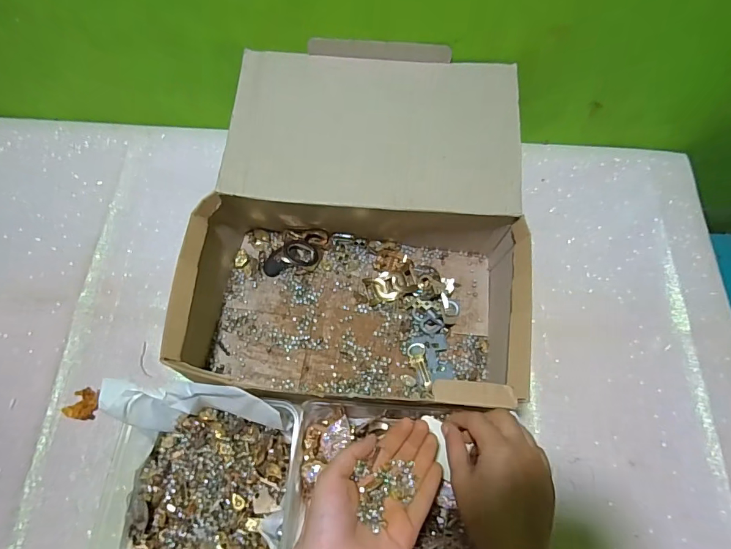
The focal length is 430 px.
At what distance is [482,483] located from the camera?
0.309 metres

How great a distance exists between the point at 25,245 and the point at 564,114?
699mm

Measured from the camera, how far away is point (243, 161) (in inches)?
17.99

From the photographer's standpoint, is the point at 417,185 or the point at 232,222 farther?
the point at 232,222

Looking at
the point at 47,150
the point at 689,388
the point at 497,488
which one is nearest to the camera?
the point at 497,488

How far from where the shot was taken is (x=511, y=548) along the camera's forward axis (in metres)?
0.286

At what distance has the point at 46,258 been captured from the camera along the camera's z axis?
0.521 meters

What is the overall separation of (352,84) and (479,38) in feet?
0.485

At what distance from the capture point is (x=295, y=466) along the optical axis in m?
0.375

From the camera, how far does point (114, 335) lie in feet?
1.613

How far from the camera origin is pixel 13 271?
510 mm

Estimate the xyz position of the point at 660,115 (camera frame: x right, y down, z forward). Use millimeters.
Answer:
(369, -199, 550)

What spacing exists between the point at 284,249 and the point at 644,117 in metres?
0.484

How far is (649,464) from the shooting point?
44.4 cm

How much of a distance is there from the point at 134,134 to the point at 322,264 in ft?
1.106

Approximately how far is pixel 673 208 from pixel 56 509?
0.787m

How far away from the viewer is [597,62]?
1.620 ft

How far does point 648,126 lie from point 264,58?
1.616 ft

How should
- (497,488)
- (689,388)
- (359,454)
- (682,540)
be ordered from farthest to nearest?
1. (689,388)
2. (682,540)
3. (359,454)
4. (497,488)

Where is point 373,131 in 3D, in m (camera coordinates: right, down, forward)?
(0.008, -0.159, 0.482)

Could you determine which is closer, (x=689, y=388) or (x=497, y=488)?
(x=497, y=488)

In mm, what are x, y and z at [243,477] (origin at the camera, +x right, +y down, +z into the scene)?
(-111, 186, 383)

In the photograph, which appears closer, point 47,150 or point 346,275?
point 346,275
